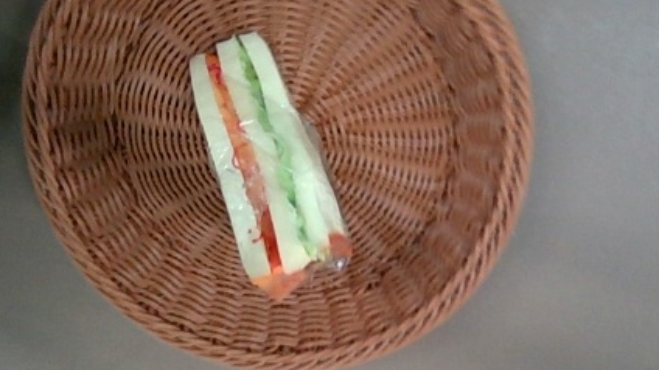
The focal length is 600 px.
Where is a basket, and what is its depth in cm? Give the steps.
Location: (476, 73)
Edge pixels: (24, 119), (532, 119)
Apparent size = 532 - 24 = 508 px
Physical size ≈ 29.1 cm
Depth = focal length · physical size / apparent size = 600 · 29.1 / 508 = 34.4 cm
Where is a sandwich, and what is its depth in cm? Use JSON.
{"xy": [266, 167], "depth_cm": 31.4}
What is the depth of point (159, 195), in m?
0.40
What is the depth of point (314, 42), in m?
0.37
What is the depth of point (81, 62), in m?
0.35
